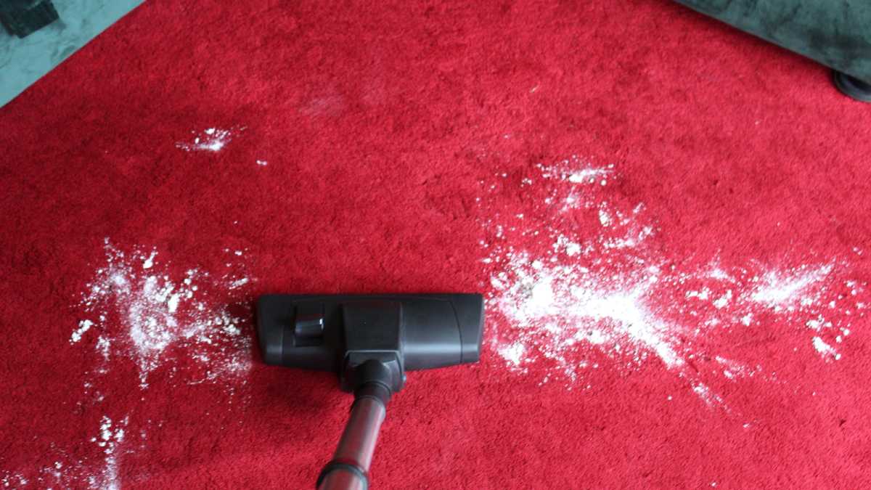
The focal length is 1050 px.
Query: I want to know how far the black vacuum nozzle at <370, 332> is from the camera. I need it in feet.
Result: Around 3.9 ft.
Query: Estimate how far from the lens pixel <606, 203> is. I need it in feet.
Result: 4.6 ft.
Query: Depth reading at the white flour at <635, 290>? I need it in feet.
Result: It's about 4.5 ft away.
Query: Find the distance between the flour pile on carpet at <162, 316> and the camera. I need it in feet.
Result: Maybe 4.3 ft.
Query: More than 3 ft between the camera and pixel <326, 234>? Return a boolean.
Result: true
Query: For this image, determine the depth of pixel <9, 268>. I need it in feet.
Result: Roughly 4.3 ft.
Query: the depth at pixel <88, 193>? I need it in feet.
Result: 4.4 ft, roughly.
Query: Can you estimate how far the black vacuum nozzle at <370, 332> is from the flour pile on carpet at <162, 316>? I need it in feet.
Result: I get 0.9 ft.
